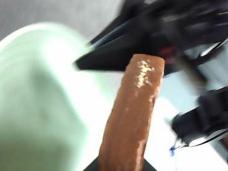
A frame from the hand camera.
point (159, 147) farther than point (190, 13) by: 26.1 cm.
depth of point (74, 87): 28.9 cm.
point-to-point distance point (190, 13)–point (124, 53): 7.1 cm.
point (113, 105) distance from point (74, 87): 18.8 cm.
